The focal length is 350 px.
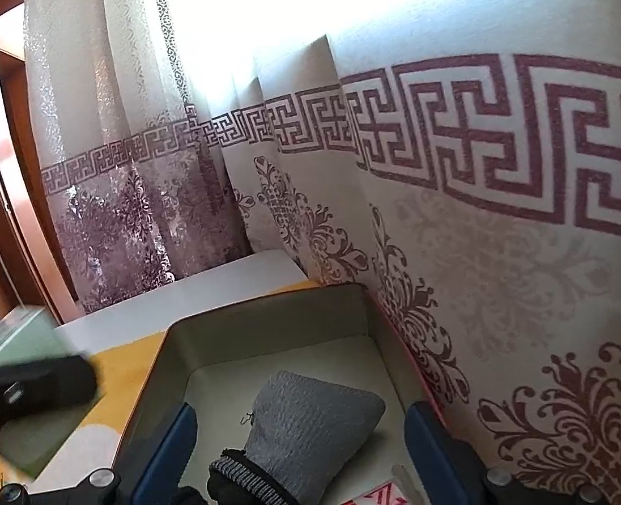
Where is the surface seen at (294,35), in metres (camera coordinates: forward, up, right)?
(0.217, 0.159, -0.010)

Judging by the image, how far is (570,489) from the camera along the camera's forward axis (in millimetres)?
101

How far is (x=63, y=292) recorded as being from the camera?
4.625 feet

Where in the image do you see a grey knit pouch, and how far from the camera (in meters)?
(307,427), 0.165 meters

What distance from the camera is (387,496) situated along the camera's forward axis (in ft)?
0.405

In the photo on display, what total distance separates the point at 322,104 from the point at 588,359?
0.719 ft

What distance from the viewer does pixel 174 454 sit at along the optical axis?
0.273ft

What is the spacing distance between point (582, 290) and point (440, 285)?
66 mm

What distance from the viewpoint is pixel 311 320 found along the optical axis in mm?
299

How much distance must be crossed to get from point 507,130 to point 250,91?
359 mm

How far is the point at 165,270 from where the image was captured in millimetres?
633

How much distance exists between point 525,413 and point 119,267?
2.063 feet

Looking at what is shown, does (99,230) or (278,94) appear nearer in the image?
(278,94)

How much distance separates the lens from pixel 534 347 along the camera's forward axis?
10.3 cm

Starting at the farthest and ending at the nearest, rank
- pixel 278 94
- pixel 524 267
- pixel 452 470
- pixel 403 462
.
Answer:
pixel 278 94, pixel 403 462, pixel 524 267, pixel 452 470

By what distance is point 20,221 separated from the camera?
111.6 centimetres

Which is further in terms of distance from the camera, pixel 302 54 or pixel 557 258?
pixel 302 54

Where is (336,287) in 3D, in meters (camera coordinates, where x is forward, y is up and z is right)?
(0.290, -0.029, 0.022)
